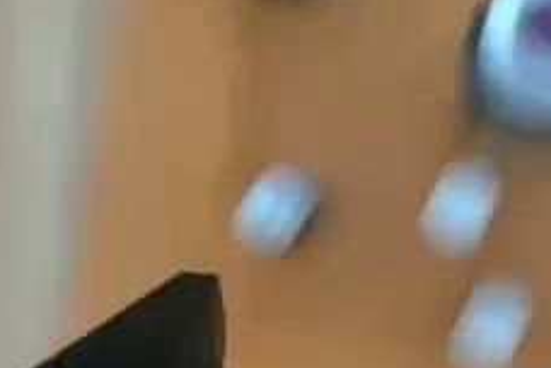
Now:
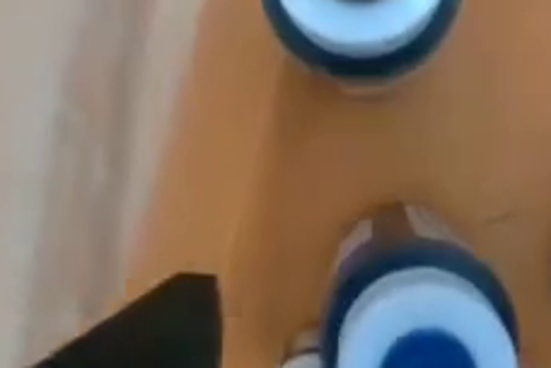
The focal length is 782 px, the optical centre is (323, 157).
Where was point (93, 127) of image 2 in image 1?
[98, 57]
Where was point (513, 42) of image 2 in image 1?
out of view
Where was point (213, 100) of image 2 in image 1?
[187, 21]
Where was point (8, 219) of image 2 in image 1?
[40, 138]
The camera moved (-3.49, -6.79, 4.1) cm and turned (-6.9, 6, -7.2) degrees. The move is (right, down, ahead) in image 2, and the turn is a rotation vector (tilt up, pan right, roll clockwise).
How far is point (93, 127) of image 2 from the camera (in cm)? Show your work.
Same point in image 1: (98, 57)
Lens distortion: small
Corrected for the turn = (98, 57) rotated by (6.9, -6, 7.2) degrees = (21, -81)
Parallax in y = -81 - 127 = -208 px
Pixels from centre = -81 - 157 = -238 px
Depth = (focal length × move down - pixels from centre × move ahead) / parallax = (782 × (-6.79) - (-238) × 4.1) / (-208) = (-5309.78 - (-975.8)) / (-208) = -4333.98 / (-208) = 20.8 cm
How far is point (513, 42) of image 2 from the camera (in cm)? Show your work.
Same point in image 1: out of view, so can't triangulate
Depth ≈ 20.2 cm
